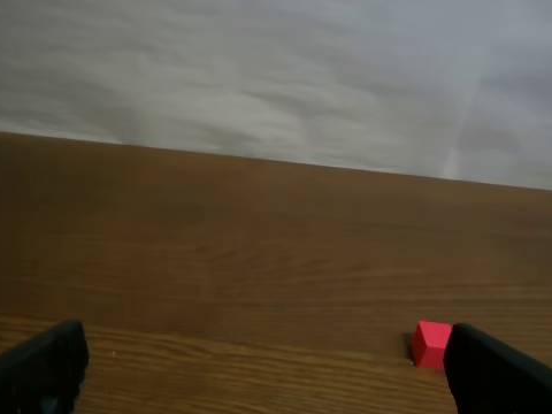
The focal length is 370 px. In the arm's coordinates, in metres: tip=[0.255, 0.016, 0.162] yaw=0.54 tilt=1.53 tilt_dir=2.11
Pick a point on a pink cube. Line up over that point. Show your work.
Pink cube: at (431, 337)
Where the gripper would land: below the picture
Gap right in the picture ≈ 0.139 m
Gap up in the picture ≈ 0.151 m
Picture right, in the arm's axes = (cos(yaw), sin(yaw)) = (cos(0.54), sin(0.54)) = (0.858, 0.514)
Picture up, in the arm's axes = (-sin(yaw), cos(yaw)) = (-0.514, 0.858)
Move = gap right × picture right + gap up × picture up = 0.139 × (0.858, 0.514) + 0.151 × (-0.514, 0.858) = (0.042, 0.201) m
Goal = tip + move = (0.255, 0.016) + (0.042, 0.201) = (0.297, 0.217) m
Distance to move = √(0.042² + 0.201²) = 0.205 m
Lined up before the move (within 0.02 m)? 0.205 ≥ 0.02, so no
